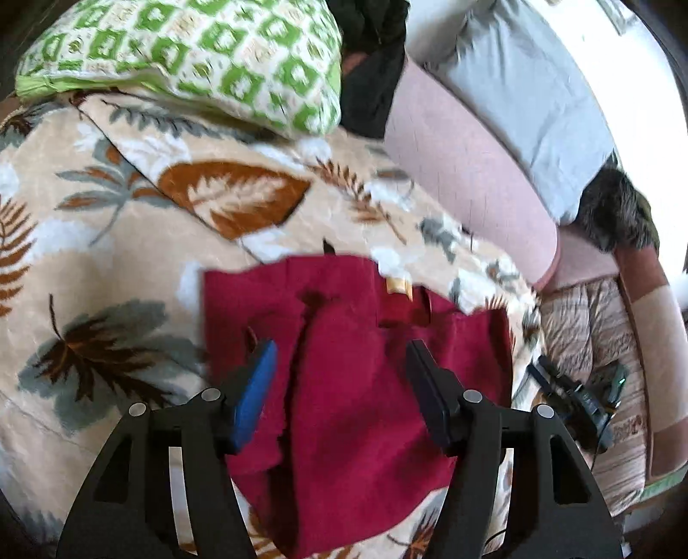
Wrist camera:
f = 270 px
**Question:** Give me the depth of the surface at (x=340, y=224). (Unit: m) Answer in a sentence.
**Answer:** As far as I can tell, the surface at (x=340, y=224) is 0.305 m from the camera.

**Question:** How far off is the surface at (x=539, y=234) from whoever took this picture in m? Answer in a sentence.
**Answer:** From the lens, the surface at (x=539, y=234) is about 0.538 m away.

**Question:** Which sits further from the lens, the surface at (x=449, y=177) or the surface at (x=175, y=175)? Answer in a sentence.
**Answer:** Of the surface at (x=175, y=175) and the surface at (x=449, y=177), the more distant from the viewpoint is the surface at (x=449, y=177).

